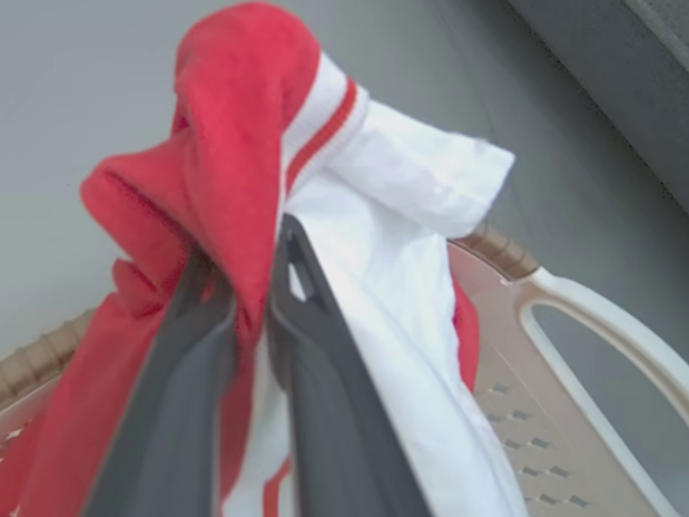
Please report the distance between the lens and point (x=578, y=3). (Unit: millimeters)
367 mm

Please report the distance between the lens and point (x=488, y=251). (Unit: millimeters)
203 mm

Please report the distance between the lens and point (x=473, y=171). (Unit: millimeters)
125 mm

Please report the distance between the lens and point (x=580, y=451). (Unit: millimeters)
231 mm

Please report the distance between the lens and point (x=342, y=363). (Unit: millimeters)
72 mm

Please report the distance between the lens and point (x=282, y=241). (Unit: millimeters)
94 mm

